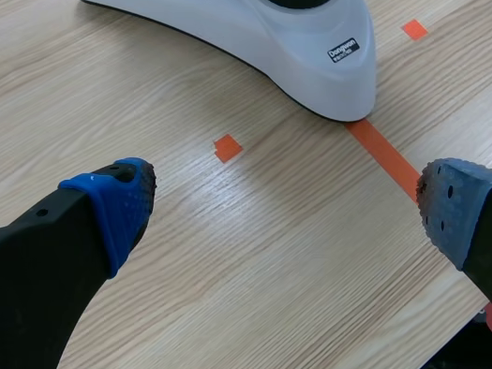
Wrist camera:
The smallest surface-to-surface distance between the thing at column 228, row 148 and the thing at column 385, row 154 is 0.09 m.
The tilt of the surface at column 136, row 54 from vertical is 90 degrees.
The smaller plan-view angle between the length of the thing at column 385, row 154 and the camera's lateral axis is 54 degrees.
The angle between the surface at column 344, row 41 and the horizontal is 22 degrees.
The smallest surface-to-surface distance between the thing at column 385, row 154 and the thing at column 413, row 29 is 0.11 m.
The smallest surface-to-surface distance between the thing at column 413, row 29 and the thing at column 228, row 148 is 0.20 m.
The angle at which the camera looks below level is 69 degrees.
